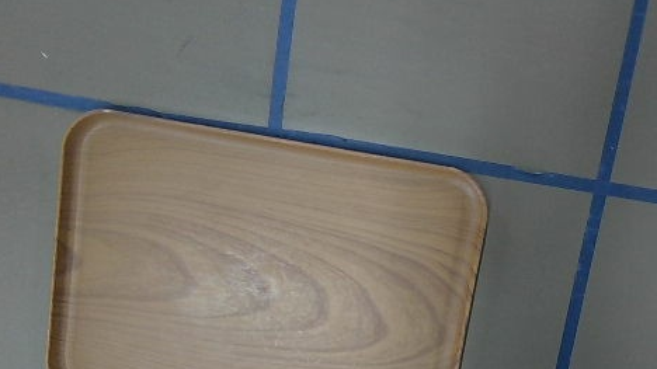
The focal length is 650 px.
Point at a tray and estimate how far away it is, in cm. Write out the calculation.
Location: (253, 281)
Edge pixels: (57, 249), (468, 316)
Apparent size = √((468 - 57)² + (316 - 249)²) = 416 px
Physical size ≈ 31.3 cm
Depth = focal length × physical size / apparent size = 650 × 31.3 / 416 = 48.9 cm
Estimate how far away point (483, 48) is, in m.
0.461
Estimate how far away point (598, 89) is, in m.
0.466
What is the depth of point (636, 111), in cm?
46.9
